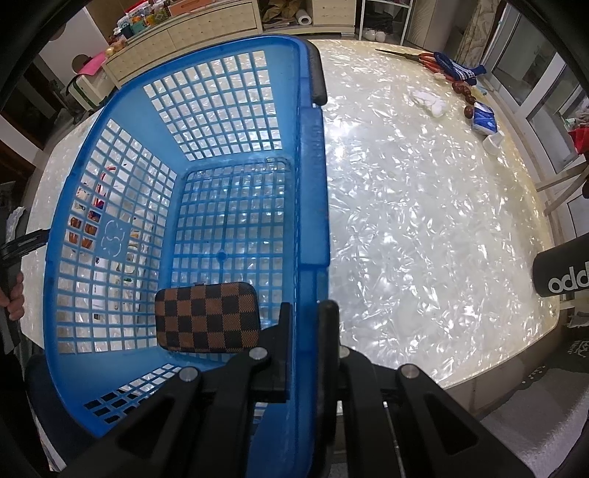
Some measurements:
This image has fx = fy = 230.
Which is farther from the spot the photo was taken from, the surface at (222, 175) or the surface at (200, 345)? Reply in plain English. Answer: I think the surface at (222, 175).
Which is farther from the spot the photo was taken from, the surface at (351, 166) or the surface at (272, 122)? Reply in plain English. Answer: I think the surface at (351, 166).
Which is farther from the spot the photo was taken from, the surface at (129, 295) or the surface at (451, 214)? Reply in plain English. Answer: I think the surface at (451, 214).
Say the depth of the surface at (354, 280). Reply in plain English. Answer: About 21.3 cm.
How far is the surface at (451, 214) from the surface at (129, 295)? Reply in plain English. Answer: Looks like 36.0 cm.
